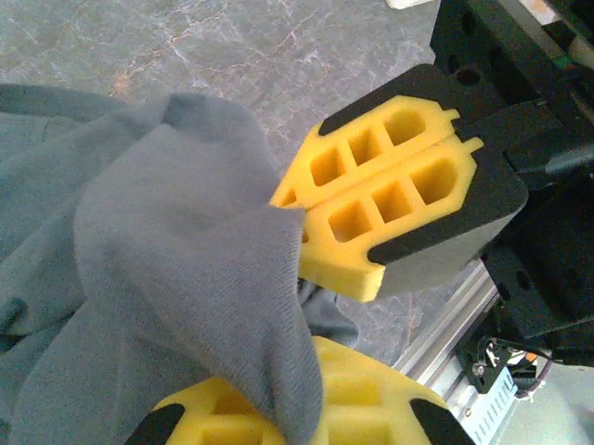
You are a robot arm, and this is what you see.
How big is the depth gap between pixel (86,64) and pixel (454,211)?
19.4 cm
How big is the depth gap between pixel (210,48) and pixel (380,163)?
24.0 cm
How big is the depth gap between pixel (174,46) and pixel (475,41)?
21.5 cm
Looking at this photo, what's the depth of pixel (544,57)?
9.6 cm
